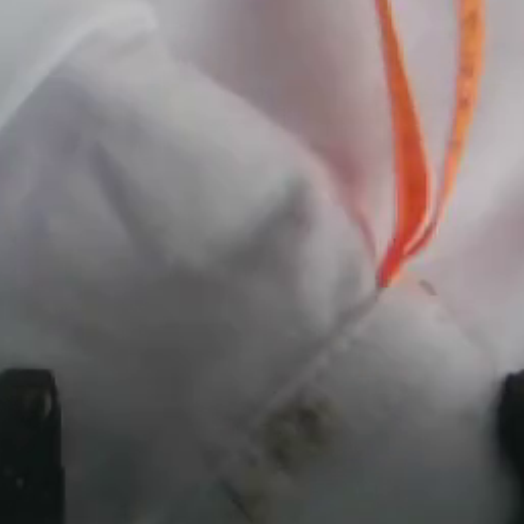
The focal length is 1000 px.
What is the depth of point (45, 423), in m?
0.109
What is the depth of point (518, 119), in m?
0.138
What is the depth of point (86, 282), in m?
0.119
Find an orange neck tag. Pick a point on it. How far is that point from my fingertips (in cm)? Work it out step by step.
Where the fingertips would meet: at (270, 435), depth ≈ 12.0 cm
Orange neck tag: at (414, 227), depth ≈ 13.4 cm
Forward = object depth − fingertip depth = 13.4 − 12.0 = 1.4 cm
Right of the fingertips ≈ 1.9 cm
Down from the fingertips ≈ -2.4 cm
Straight-line distance = √(forward² + right² + down²) = √(1.4² + 1.9² + (-2.4)²) = 3.4 cm
